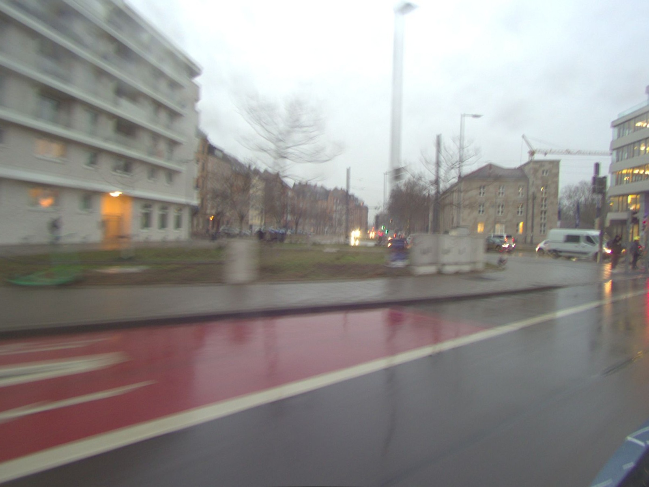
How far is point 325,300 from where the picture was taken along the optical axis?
8.83 metres

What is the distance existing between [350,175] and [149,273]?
127ft

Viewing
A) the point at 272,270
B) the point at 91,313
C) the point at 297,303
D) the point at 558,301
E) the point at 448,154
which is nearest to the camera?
the point at 91,313

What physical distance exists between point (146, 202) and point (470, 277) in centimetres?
3136

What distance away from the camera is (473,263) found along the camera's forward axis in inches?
627

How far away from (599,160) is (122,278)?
32629mm

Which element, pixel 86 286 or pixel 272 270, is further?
pixel 272 270

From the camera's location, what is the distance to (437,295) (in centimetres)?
994

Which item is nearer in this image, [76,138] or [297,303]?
[297,303]

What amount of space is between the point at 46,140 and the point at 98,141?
12.1 feet

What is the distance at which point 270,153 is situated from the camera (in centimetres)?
1360

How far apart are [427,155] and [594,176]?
60.5 feet

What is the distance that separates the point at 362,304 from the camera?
8822mm

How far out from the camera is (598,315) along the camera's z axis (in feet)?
26.8

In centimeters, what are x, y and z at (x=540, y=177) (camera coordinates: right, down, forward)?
(4083, -1190, 7685)

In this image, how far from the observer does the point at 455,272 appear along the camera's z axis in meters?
14.9

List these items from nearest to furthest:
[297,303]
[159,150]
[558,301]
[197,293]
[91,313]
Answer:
1. [91,313]
2. [297,303]
3. [197,293]
4. [558,301]
5. [159,150]

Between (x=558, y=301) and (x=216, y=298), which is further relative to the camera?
(x=558, y=301)

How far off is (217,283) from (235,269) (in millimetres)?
694

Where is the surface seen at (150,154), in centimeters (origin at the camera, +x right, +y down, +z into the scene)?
(-1521, -750, 3494)

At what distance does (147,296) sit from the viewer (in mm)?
8315

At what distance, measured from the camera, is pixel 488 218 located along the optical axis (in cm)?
8000

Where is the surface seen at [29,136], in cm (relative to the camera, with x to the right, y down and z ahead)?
(-1757, -612, 2357)
